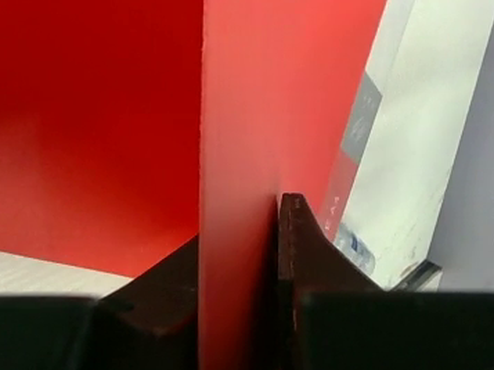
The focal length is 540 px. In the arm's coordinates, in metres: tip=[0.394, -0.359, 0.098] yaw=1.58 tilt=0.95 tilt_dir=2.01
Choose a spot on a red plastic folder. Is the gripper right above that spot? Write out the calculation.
Red plastic folder: pixel (112, 4)
Going straight down, the gripper lands at: (114, 128)
Offset right in the picture ≈ 0.011 m
Offset up in the picture ≈ 0.040 m
Picture right, in the arm's axes = (cos(yaw), sin(yaw)) = (cos(1.58), sin(1.58)) = (-0.009, 1.000)
Picture up, in the arm's axes = (-sin(yaw), cos(yaw)) = (-1.000, -0.009)
Move = offset right * picture right + offset up * picture up = 0.011 * (-0.009, 1.000) + 0.040 * (-1.000, -0.009) = (-0.040, 0.011) m
Goal = tip + move = (0.394, -0.359) + (-0.040, 0.011) = (0.354, -0.348) m
Distance to move = sqrt((-0.040)^2 + 0.011^2) = 0.041 m
Lined up (within 0.02 m)? 0.041 >= 0.02, so no
